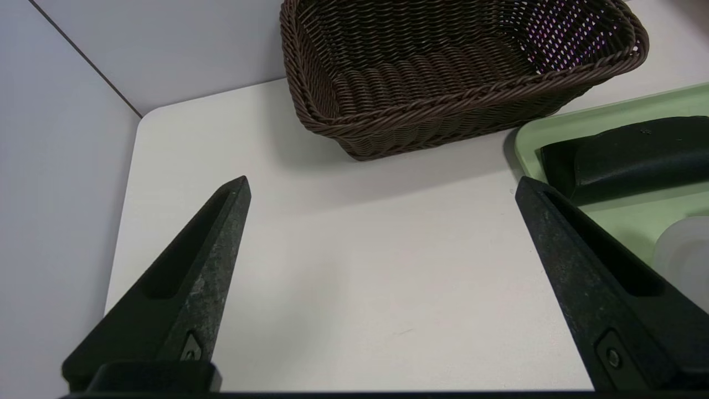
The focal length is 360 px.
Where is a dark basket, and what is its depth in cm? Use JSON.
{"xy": [454, 66], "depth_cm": 42.3}
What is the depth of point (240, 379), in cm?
29.8
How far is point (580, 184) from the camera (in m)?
0.300
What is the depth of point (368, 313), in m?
0.309
